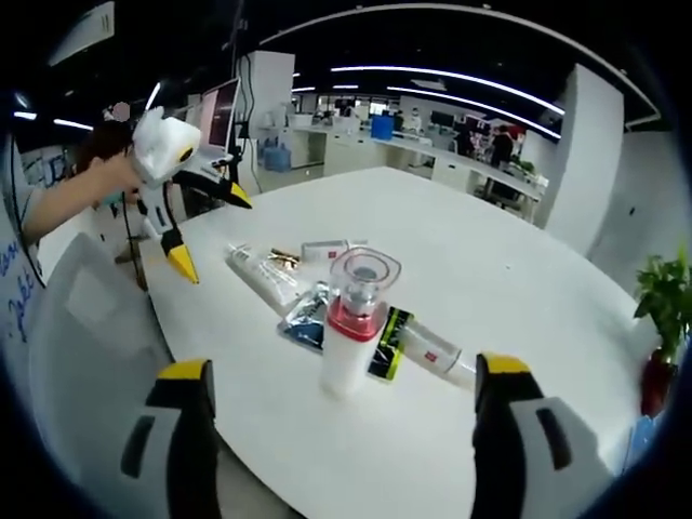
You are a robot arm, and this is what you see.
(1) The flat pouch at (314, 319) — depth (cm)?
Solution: around 29.6 cm
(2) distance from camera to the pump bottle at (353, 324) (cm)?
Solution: around 14.5 cm
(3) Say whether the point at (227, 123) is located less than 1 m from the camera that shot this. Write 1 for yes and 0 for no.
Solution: 1
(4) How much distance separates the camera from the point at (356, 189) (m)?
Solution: around 0.760 m
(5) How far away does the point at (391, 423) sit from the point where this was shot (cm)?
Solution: around 18.9 cm
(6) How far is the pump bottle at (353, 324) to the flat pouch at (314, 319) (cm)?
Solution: around 16.3 cm
